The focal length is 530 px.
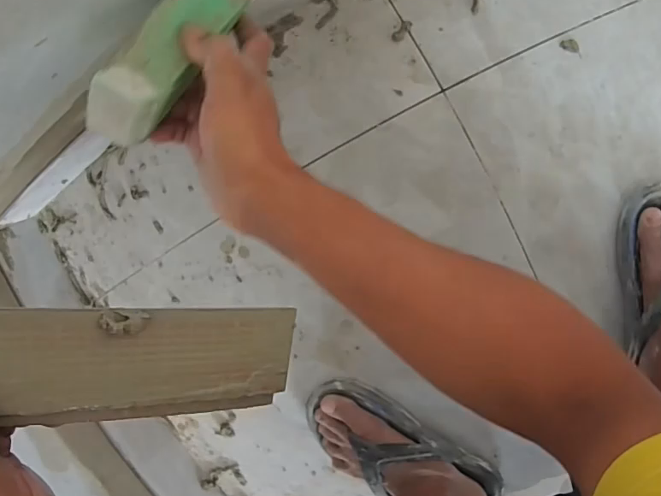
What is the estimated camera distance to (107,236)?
2.100 ft

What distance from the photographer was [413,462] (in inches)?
21.41

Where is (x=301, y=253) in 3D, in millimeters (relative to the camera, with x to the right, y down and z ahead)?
(-16, 3, 295)

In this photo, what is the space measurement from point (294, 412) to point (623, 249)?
1.431 feet

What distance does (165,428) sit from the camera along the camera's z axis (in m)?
0.696

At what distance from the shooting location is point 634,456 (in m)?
0.201

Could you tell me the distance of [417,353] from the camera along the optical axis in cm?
30.4

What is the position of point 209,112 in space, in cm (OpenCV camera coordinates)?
(-6.6, -7.4, 27.6)

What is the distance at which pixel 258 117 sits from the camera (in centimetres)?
27.5

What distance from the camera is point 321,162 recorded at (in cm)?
54.7

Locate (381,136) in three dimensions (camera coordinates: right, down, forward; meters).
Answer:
(0.051, -0.114, 0.529)

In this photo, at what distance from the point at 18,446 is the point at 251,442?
1.027 ft

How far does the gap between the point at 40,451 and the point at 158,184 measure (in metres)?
0.344

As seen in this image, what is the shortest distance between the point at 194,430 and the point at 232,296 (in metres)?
0.227

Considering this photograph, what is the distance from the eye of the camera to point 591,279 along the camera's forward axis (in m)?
0.514

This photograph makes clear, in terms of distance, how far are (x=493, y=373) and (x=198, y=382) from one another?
162 mm

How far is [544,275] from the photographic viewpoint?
0.527 metres
